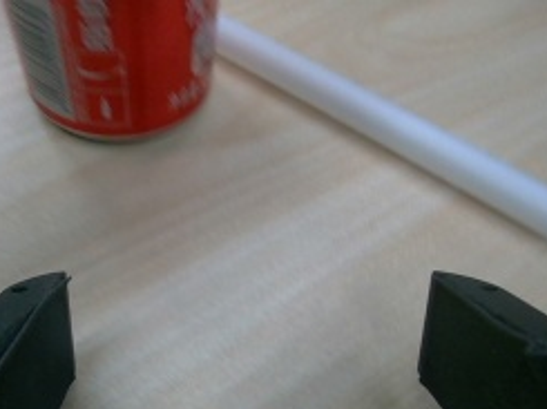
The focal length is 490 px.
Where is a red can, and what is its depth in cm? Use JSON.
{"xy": [119, 54], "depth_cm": 11.7}
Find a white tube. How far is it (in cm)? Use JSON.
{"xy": [510, 191], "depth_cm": 14.0}
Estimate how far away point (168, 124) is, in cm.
14.0
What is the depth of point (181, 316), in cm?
11.8
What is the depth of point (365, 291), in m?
0.12
